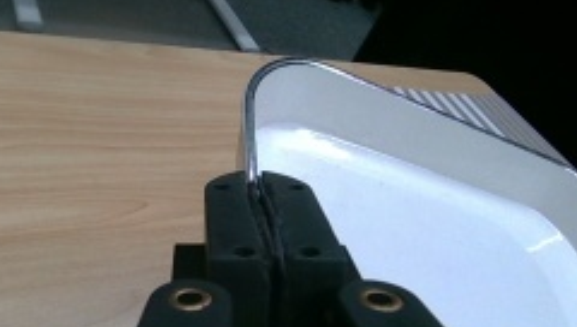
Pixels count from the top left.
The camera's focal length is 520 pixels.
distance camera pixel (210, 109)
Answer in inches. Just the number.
16.4

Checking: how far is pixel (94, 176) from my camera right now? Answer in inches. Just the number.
12.3

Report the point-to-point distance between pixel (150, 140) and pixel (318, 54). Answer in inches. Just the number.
69.3

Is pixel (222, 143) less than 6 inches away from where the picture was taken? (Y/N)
N.

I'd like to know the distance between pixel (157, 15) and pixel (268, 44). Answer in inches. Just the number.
16.3

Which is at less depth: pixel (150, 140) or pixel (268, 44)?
pixel (150, 140)

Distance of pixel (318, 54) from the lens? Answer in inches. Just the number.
81.1

